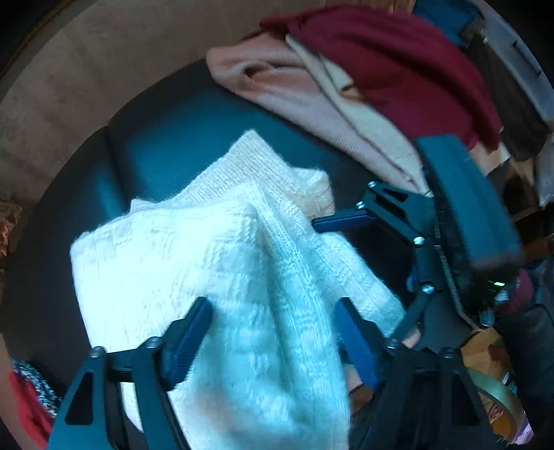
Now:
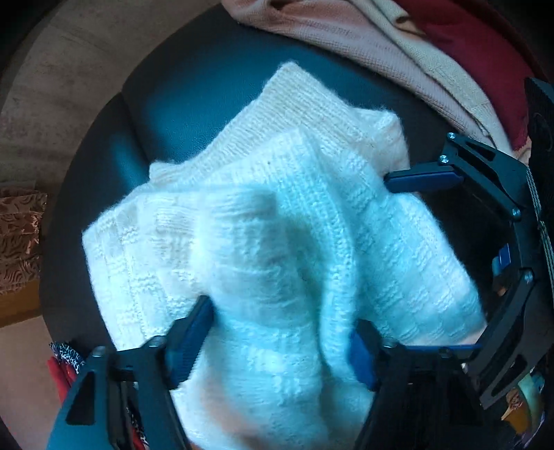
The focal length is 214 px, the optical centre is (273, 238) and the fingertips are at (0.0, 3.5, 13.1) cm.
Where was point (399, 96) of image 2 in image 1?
[332, 155]
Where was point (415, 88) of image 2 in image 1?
[348, 148]
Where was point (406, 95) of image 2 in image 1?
[339, 154]
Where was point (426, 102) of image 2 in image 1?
[355, 159]
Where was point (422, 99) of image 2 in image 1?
[352, 157]
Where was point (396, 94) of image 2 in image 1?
[331, 154]
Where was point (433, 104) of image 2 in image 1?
[361, 160]
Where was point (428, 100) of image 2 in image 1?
[357, 157]
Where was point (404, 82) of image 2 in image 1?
[339, 144]
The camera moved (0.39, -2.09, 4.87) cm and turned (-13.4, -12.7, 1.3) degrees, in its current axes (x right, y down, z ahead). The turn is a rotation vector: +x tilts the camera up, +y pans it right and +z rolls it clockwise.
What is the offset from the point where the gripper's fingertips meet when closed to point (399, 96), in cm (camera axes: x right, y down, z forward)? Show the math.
Same point in image 1: (332, 155)
Lens distortion: too large to triangulate
Depth by eye ≈ 16.6 cm
Right of the camera ≈ 13.8 cm
Down from the camera ≈ -15.6 cm
From the fingertips = (right, down, depth) - fingertips = (13.8, -15.6, 16.6) - (0.0, 3.5, 13.1) = (13.8, -19.1, 3.5) cm
Would closing now pinch that exact spot? no
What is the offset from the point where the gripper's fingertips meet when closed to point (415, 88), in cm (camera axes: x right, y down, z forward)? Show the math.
Same point in image 1: (348, 148)
Lens distortion: too large to triangulate
Depth by eye ≈ 15.3 cm
Right of the camera ≈ 15.8 cm
Down from the camera ≈ -16.7 cm
From the fingertips = (right, down, depth) - fingertips = (15.8, -16.7, 15.3) - (0.0, 3.5, 13.1) = (15.8, -20.2, 2.2) cm
Would closing now pinch that exact spot? no
